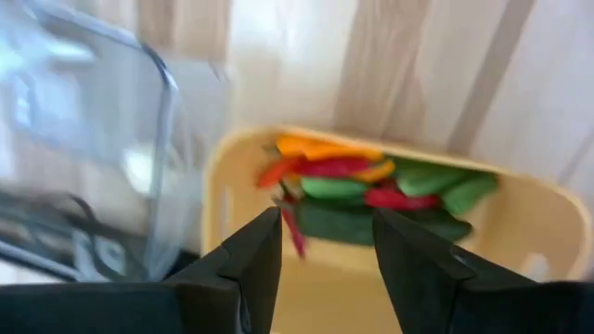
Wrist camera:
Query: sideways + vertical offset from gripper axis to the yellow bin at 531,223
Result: 130 millimetres to the right and 36 millimetres down
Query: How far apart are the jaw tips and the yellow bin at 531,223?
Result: 148 millimetres
